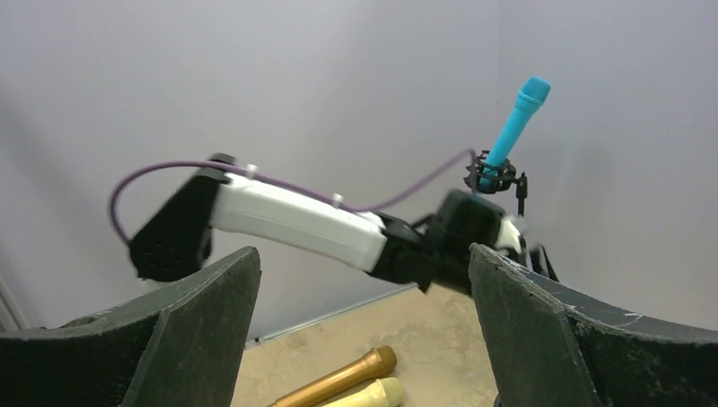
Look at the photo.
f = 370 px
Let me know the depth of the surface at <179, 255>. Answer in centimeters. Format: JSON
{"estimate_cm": 35.7}
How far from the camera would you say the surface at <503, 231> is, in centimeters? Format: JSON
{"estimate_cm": 43.7}
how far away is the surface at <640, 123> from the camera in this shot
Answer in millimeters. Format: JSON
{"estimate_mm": 600}
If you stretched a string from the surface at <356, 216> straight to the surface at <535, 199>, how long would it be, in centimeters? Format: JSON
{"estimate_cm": 60.7}
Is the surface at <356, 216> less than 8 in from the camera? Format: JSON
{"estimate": false}
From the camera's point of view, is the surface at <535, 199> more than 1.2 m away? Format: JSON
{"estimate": false}
